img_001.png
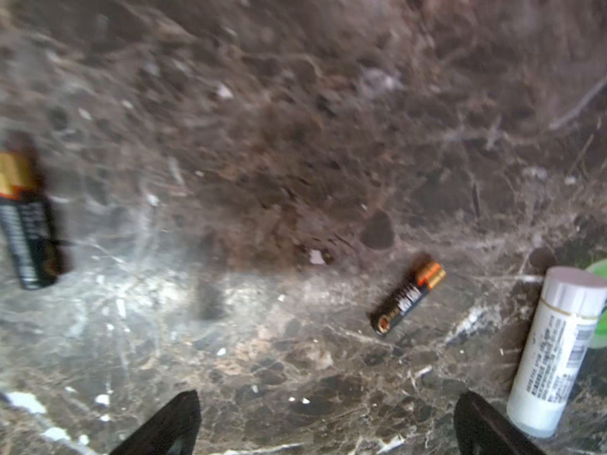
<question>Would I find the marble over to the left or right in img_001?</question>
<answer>Right</answer>
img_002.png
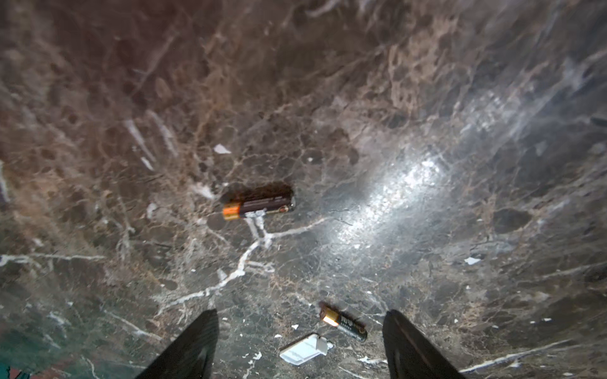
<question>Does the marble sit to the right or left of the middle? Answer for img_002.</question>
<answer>Right</answer>
